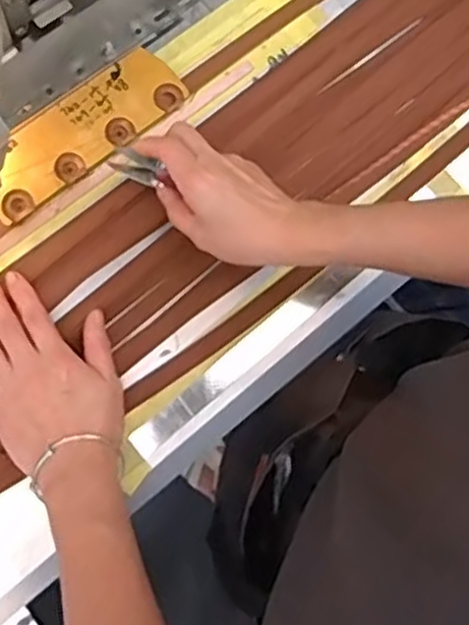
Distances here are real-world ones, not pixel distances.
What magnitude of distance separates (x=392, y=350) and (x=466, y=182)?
172mm

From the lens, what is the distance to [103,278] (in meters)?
0.560

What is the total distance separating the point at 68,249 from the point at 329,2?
12.73 inches

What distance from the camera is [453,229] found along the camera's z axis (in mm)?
455

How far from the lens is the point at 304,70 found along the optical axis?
60.9 cm

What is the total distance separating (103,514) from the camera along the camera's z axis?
1.560 ft

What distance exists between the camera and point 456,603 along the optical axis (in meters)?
0.286

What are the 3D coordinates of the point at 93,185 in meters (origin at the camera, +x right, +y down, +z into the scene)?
(-0.114, -0.104, 0.555)

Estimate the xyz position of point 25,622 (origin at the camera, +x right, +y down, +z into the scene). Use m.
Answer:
(-0.217, 0.303, 0.781)

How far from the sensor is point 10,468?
0.526 m

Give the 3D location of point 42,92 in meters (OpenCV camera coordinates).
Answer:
(-0.152, -0.174, 0.527)

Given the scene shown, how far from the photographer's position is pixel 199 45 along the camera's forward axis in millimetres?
588

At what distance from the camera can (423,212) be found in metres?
0.463

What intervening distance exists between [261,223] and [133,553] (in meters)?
0.219

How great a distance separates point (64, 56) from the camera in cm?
53.7
